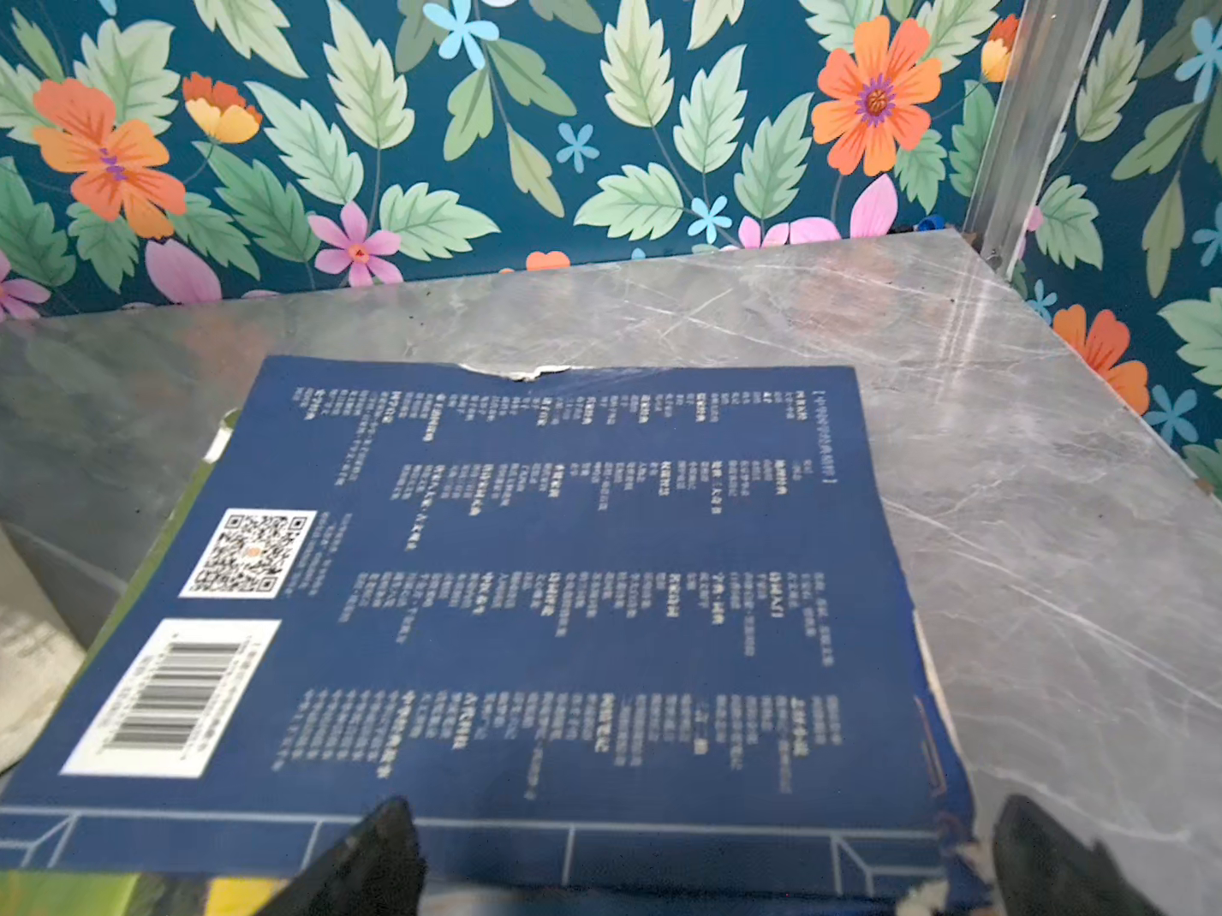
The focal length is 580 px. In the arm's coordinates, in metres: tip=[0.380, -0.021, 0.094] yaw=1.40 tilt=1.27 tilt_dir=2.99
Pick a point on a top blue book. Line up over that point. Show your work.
Top blue book: pixel (552, 604)
Going straight down, the gripper lands at: (695, 852)
Gap right in the image ≈ -0.035 m
Gap up in the image ≈ 0.050 m
Image right, in the arm's axes = (cos(yaw), sin(yaw)) = (cos(1.40), sin(1.40)) = (0.170, 0.985)
Image up, in the arm's axes = (-sin(yaw), cos(yaw)) = (-0.985, 0.170)
Move = gap right · image right + gap up · image up = -0.035 · (0.170, 0.985) + 0.050 · (-0.985, 0.170) = (-0.055, -0.026) m
Target = tip + move = (0.380, -0.021) + (-0.055, -0.026) = (0.325, -0.047) m
Length of the move = √((-0.055)² + (-0.026)²) = 0.061 m
Lined up before the move (within 0.02 m)? 0.061 ≥ 0.02, so no
